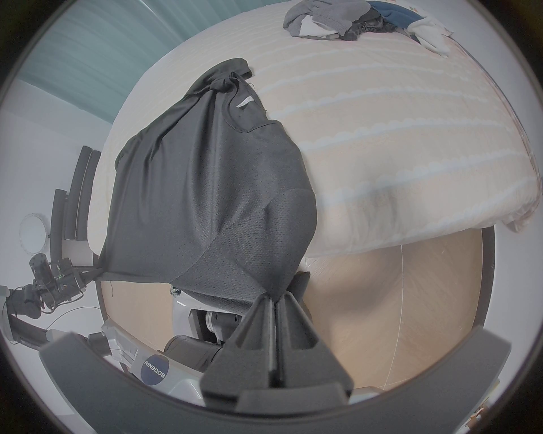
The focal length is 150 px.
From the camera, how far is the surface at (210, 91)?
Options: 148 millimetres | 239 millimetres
239 millimetres
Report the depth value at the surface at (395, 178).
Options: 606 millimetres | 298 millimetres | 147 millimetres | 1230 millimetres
147 millimetres
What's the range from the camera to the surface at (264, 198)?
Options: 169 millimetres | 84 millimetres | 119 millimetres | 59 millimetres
169 millimetres
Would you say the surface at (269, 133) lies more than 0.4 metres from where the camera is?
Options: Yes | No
No
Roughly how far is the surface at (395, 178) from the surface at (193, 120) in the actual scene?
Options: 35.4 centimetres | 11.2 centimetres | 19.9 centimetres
35.4 centimetres
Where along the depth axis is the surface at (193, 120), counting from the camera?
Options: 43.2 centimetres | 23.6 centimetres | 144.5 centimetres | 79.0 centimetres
23.6 centimetres
